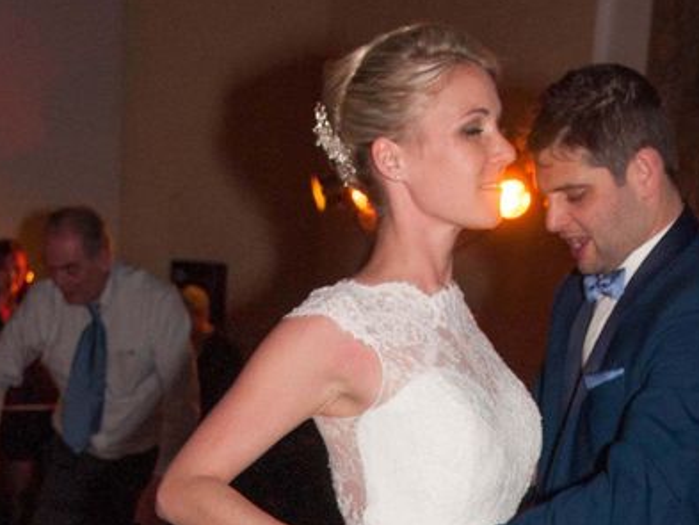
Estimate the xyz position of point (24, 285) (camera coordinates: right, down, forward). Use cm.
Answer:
(-163, 12, 637)

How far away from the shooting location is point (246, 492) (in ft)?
16.2

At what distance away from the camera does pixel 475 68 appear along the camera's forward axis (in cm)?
198

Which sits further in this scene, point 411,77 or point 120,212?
point 120,212

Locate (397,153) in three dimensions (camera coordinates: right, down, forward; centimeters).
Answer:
(8, -17, 197)

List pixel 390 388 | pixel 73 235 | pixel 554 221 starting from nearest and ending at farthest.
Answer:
1. pixel 390 388
2. pixel 554 221
3. pixel 73 235

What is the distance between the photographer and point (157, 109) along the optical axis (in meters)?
7.73

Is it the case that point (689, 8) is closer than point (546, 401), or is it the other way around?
point (546, 401)

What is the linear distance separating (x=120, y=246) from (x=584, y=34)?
3447 mm

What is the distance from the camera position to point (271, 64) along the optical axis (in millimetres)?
8063

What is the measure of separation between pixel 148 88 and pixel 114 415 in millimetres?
4014

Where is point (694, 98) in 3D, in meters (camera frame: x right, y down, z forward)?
(1.27, -0.60, 4.60)

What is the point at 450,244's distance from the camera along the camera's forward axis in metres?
2.05

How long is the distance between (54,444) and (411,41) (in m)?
2.58

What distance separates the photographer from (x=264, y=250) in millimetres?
8098

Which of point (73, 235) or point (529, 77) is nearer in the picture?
point (73, 235)

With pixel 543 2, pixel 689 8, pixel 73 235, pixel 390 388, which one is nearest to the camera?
pixel 390 388

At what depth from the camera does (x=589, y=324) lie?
2.21 meters

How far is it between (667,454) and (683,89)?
3.06 metres

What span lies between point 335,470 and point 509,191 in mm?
527

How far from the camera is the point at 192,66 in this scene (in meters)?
7.81

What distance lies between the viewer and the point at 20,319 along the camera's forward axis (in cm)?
423

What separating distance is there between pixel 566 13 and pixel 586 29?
18 cm
